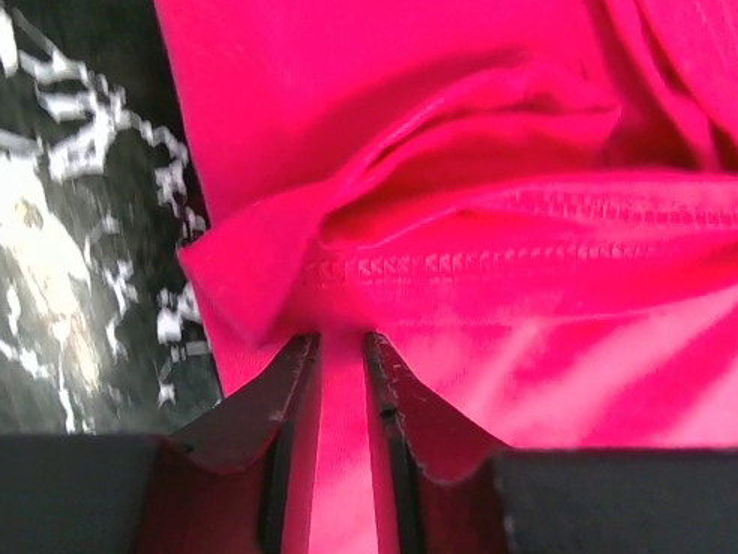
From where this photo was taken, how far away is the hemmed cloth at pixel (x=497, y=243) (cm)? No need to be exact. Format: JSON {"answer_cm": 14}
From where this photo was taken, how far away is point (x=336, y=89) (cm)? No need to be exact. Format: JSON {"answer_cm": 13}
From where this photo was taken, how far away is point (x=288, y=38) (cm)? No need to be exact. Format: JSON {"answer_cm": 12}
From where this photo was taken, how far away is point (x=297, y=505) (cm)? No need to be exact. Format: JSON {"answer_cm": 8}
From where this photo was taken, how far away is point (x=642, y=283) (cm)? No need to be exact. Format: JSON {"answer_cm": 15}
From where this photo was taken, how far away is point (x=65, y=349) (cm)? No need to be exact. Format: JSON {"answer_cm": 14}
